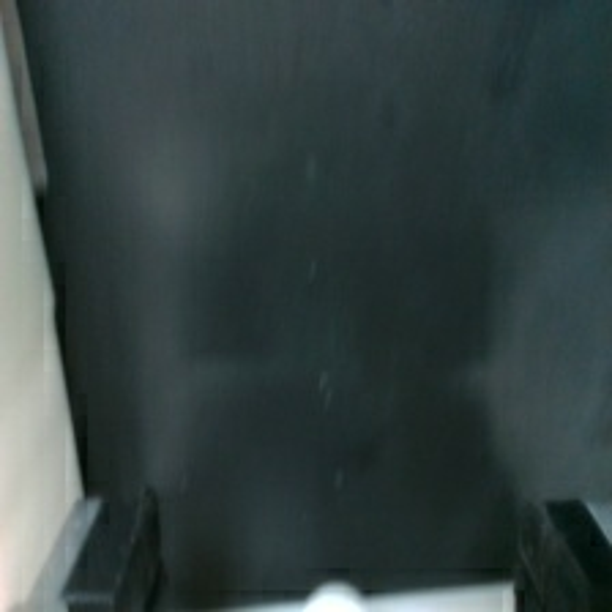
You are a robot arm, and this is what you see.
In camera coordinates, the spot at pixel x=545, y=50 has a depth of 8.6 centimetres.
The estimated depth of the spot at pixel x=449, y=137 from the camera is 9.0 centimetres.
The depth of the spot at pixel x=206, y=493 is 10.6 centimetres.
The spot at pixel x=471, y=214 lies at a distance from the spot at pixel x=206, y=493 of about 7.2 centimetres.
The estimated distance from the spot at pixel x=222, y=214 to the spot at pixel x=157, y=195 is 1.4 centimetres.
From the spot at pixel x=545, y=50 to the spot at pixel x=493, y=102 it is 1.1 centimetres.
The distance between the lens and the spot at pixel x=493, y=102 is 8.8 centimetres.
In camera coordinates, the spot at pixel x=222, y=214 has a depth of 9.2 centimetres.
